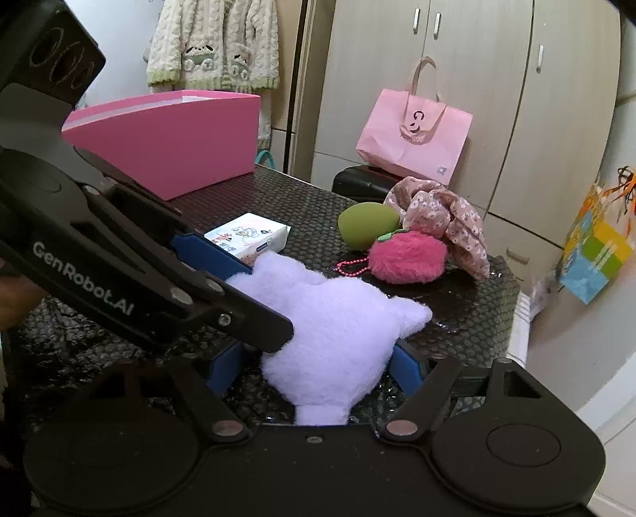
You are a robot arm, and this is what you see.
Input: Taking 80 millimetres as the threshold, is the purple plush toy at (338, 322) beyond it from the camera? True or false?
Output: true
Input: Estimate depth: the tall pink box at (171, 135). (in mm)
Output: I'd estimate 264 millimetres.
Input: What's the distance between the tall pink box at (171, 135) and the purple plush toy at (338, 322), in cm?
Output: roughly 26.8 centimetres
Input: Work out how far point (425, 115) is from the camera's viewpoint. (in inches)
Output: Looks like 30.5 inches.
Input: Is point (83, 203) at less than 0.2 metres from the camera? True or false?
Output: true
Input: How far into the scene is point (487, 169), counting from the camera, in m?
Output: Roughly 0.824 metres from the viewpoint.
